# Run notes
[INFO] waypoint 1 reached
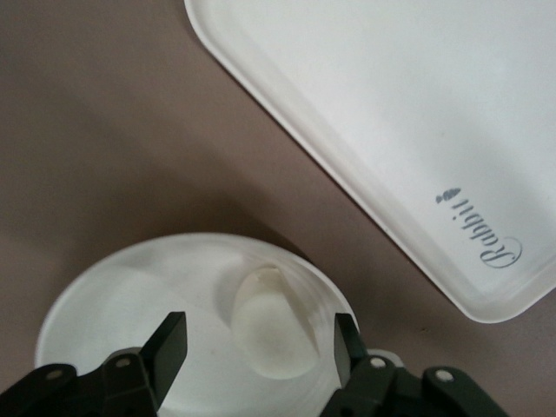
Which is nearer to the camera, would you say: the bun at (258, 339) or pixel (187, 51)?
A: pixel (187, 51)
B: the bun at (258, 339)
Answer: A
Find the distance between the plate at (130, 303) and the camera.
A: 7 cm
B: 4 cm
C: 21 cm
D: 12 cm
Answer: C
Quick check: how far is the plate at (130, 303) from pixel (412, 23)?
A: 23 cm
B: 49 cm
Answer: A
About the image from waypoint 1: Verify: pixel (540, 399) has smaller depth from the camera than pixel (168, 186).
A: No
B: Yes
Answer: A
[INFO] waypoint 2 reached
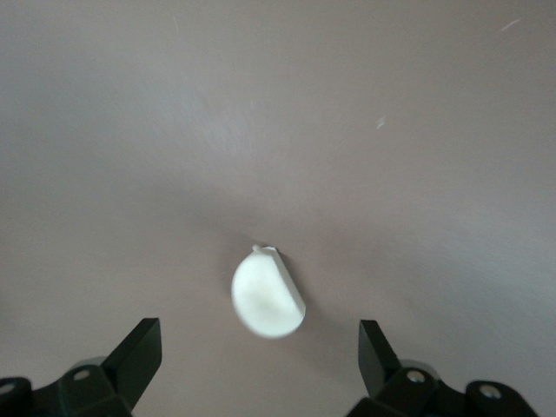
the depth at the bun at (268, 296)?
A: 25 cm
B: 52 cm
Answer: A
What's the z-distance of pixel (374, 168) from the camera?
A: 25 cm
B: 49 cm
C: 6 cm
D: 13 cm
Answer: A
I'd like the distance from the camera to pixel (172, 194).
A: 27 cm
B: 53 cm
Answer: A
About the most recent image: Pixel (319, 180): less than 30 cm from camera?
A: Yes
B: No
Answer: A
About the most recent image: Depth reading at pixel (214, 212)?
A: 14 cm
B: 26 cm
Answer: B
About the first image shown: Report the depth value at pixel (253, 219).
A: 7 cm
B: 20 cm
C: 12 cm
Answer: B
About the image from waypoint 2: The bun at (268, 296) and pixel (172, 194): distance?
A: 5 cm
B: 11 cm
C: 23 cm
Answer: B
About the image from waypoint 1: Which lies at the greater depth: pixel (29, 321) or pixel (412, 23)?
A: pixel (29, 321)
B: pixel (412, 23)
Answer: A
